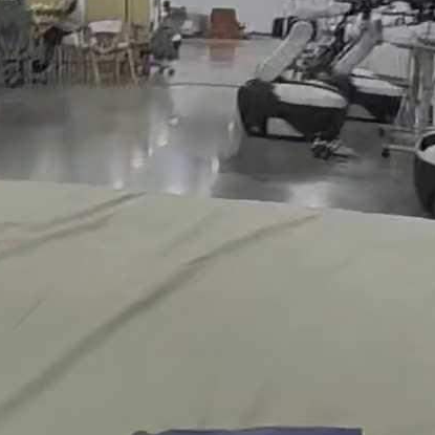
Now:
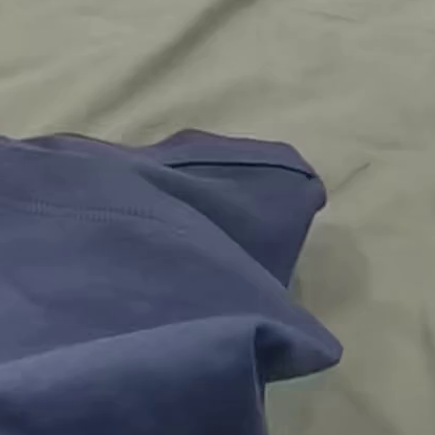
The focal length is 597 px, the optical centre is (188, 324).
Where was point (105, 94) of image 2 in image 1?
out of view
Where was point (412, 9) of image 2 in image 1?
out of view
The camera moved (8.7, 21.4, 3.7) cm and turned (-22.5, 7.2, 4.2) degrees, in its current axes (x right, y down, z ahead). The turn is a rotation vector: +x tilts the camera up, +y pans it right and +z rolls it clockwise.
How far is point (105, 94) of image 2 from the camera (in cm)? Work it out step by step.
Match in image 1: out of view, so can't triangulate
Depth ≈ 25.7 cm
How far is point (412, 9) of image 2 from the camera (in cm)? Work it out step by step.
Match in image 1: out of view, so can't triangulate
Depth ≈ 36.7 cm
